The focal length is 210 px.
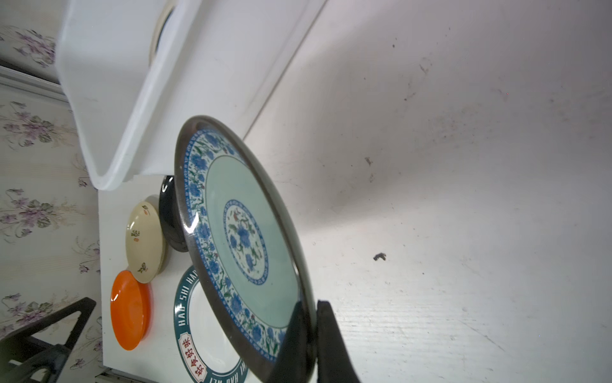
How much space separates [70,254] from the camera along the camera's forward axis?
22.84 inches

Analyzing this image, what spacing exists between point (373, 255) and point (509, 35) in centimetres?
21.7

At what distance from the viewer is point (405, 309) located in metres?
0.209

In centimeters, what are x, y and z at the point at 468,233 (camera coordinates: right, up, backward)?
(13.9, -3.6, -18.8)

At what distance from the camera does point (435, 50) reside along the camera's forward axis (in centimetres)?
20.6

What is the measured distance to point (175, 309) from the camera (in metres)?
0.368

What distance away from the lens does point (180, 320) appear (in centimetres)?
36.6

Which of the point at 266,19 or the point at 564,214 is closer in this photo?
the point at 564,214

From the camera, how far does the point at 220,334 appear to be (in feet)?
1.097

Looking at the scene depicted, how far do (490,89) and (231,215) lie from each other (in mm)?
232

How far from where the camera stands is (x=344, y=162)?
0.246m

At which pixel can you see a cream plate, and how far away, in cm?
[146,238], 45.7 cm

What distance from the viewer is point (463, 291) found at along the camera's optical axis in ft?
0.616

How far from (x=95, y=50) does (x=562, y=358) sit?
2.138 ft

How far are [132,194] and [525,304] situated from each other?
67.6cm

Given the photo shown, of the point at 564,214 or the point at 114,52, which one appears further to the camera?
the point at 114,52

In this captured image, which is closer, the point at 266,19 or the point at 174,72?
the point at 174,72

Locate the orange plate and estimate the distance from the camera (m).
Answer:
(129,310), 0.469 m

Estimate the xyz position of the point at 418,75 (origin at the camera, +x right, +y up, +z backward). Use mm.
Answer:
(108, 106, -213)
